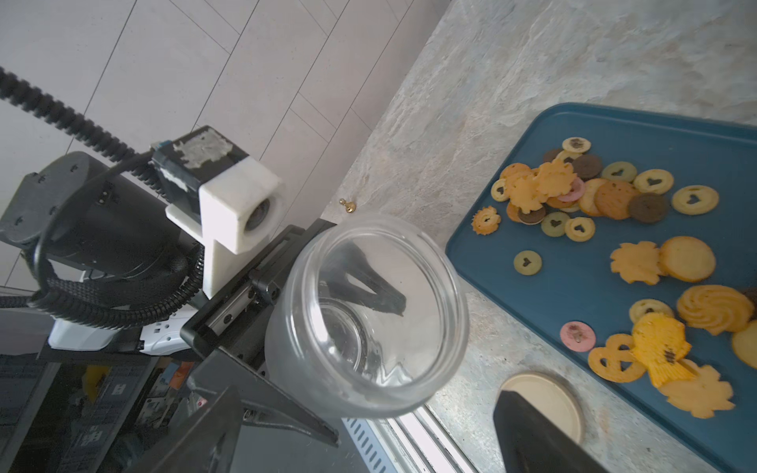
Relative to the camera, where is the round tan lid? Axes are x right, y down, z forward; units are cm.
(19.9, 14.8, 30.3)
